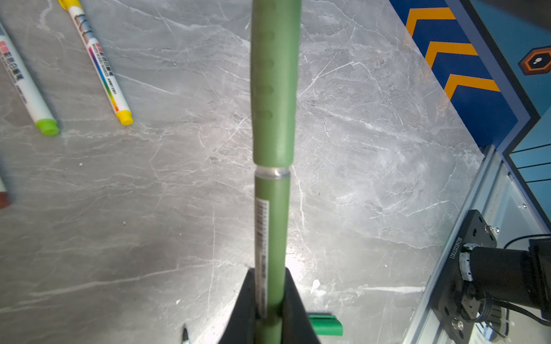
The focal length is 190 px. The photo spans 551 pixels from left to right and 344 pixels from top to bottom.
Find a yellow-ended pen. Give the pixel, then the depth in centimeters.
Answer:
(101, 68), 15.7 centimeters

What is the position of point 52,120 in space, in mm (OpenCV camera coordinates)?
(-154, -32, 137)

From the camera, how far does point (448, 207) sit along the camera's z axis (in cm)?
31.3

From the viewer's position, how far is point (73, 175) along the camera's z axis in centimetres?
14.0

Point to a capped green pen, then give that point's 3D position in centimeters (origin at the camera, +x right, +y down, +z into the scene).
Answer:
[272, 214], at (0.1, 1.6, 7.1)

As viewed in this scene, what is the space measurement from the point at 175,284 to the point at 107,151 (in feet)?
0.364

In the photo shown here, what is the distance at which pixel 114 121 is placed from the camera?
15.8 centimetres

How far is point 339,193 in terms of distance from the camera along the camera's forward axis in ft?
0.760

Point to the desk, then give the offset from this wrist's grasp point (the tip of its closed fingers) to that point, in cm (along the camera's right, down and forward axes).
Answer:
(372, 184), offset (13.8, -3.1, 16.2)

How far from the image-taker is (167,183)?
163 mm

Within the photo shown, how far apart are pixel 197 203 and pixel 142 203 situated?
40mm

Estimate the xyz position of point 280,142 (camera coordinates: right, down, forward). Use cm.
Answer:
(0.4, -0.8, 6.5)

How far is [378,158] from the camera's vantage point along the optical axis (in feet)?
0.896

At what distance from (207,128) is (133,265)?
119 millimetres

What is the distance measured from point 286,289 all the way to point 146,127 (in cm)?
16.4

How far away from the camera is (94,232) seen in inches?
5.41

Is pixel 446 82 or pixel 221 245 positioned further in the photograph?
pixel 446 82

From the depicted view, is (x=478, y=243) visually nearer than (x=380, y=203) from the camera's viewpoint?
No

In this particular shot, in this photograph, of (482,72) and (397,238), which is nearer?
(397,238)

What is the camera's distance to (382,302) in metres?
0.220
